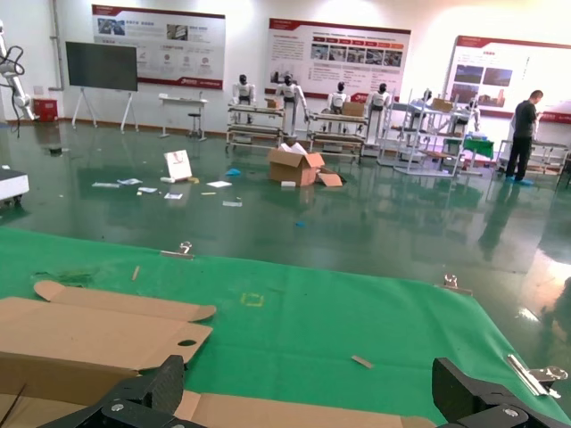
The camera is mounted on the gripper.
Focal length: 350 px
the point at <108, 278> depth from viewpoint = 0.65 m
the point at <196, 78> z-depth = 5.92 m
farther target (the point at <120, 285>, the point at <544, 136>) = The point at <544, 136>
